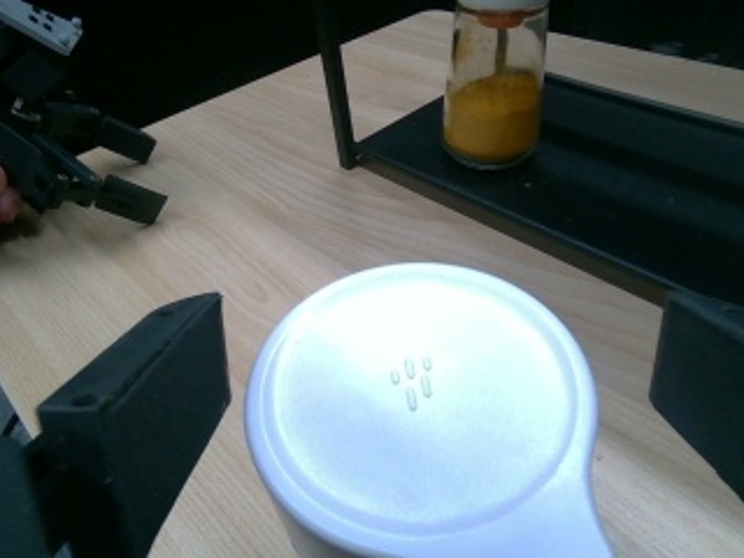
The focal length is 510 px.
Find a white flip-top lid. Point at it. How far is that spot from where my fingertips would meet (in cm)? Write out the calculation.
Where the fingertips would meet: pixel (429, 308), depth ≈ 11.2 cm
White flip-top lid: pixel (421, 396), depth ≈ 8.5 cm
Forward = object depth − fingertip depth = 8.5 − 11.2 = -2.7 cm
Right of the fingertips ≈ -0.3 cm
Down from the fingertips ≈ 1.3 cm
Distance = √(forward² + right² + down²) = √((-2.7)² + (-0.3)² + 1.3²) = 3.0 cm
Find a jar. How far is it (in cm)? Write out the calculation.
Location: (491, 126)
Opposite edges: (448, 80), (541, 86)
Apparent span = √((541 − 448)² + (86 − 80)²) = 93 px
Real span ≈ 5.7 cm
Depth = focal length × real span ÷ apparent span = 510 × 5.7 ÷ 93 = 31.3 cm
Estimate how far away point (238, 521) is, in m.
0.20
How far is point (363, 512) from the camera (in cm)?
7.2
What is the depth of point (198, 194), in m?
0.37
